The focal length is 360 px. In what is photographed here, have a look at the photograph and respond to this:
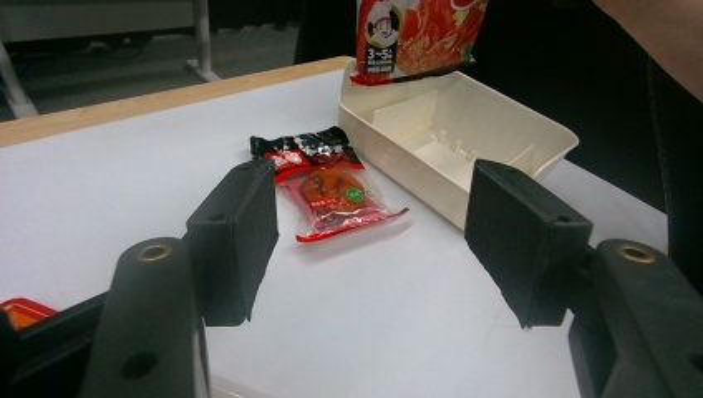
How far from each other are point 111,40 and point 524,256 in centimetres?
231.8

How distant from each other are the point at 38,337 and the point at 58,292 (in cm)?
23.1

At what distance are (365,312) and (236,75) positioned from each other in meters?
1.91

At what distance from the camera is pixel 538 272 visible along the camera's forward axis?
7.8 cm

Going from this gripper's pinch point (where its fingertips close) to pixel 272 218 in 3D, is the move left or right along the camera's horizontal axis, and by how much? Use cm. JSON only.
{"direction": "left", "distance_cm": 2.7}

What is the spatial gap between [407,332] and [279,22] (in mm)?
2695

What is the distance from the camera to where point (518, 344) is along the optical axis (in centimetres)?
28.2

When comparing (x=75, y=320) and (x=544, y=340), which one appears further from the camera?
(x=544, y=340)

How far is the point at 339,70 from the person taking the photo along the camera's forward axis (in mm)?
617

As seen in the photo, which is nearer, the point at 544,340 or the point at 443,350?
the point at 443,350

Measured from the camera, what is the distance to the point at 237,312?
7.9cm

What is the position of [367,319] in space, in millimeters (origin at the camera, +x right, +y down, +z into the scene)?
(12, 91, 272)

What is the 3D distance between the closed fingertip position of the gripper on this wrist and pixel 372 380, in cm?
18.1

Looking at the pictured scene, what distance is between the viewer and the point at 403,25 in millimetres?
358

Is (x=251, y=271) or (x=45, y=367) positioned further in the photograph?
(x=251, y=271)

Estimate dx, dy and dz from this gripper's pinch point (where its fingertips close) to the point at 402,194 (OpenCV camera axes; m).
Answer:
(0.050, 0.000, 0.283)

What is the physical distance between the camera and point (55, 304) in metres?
0.23

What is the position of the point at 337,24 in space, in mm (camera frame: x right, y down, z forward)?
(-56, -695, 1422)

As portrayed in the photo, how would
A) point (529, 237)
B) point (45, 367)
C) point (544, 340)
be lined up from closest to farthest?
point (45, 367) → point (529, 237) → point (544, 340)

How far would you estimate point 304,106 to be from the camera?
1.616ft

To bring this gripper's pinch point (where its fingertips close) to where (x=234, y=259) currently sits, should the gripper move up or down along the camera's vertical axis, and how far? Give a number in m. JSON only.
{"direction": "down", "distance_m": 0.017}

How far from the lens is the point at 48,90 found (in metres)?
1.51

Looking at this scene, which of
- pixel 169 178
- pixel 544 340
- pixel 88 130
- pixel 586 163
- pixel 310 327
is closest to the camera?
pixel 310 327

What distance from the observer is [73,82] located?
5.194 feet

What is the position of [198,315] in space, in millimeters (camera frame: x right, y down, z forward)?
(-26, 20, 61)

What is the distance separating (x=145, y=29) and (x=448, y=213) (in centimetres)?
174.0

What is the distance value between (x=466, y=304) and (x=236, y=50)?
225.7 centimetres
